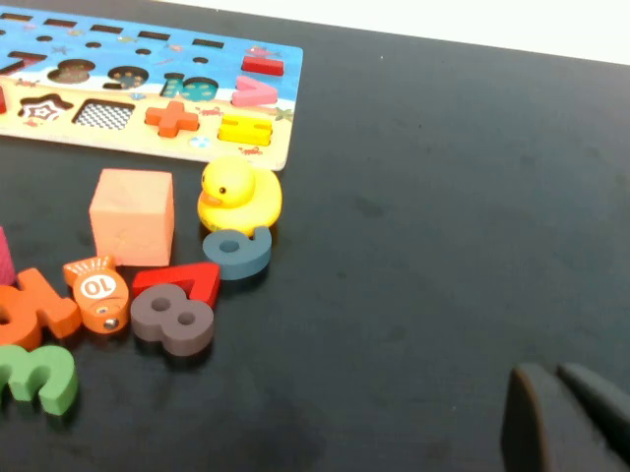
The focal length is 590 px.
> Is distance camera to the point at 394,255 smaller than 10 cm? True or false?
false
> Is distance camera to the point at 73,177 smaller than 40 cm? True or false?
true
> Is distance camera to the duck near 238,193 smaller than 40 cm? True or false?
true
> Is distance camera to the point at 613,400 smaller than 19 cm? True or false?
true
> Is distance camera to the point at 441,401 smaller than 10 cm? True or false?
false
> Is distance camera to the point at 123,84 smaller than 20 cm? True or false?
false
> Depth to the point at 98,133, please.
31.8 cm
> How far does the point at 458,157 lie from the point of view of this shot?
34.8 cm
